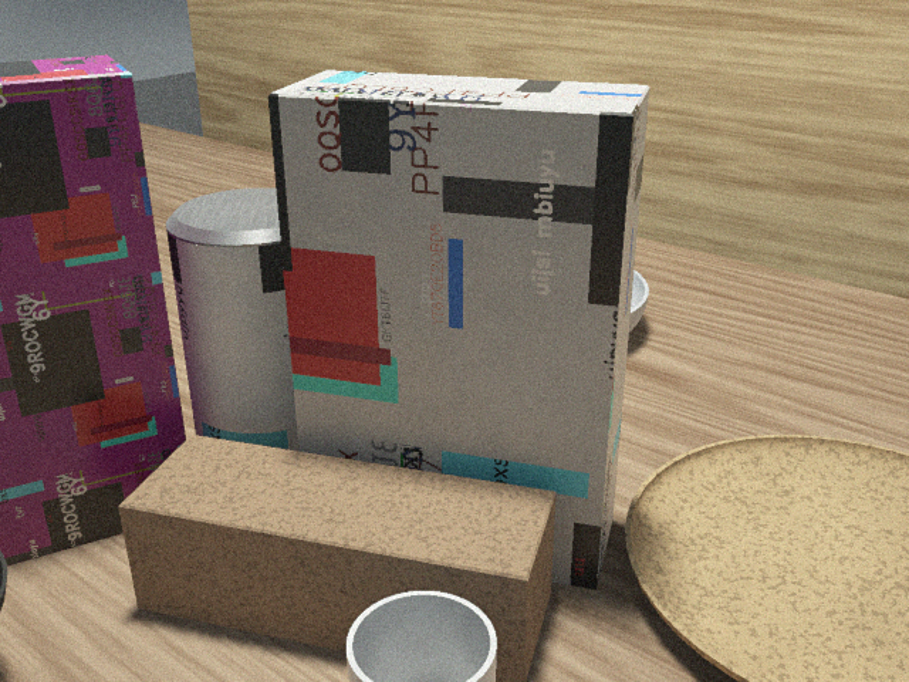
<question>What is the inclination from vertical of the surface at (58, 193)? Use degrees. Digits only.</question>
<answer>0</answer>
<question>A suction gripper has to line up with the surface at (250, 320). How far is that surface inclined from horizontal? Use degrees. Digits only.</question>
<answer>90</answer>
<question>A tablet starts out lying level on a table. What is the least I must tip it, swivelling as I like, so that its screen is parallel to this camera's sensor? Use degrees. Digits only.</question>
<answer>65</answer>
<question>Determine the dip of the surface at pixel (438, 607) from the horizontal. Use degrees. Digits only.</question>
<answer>90</answer>
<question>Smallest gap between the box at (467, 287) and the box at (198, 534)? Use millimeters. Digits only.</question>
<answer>6</answer>
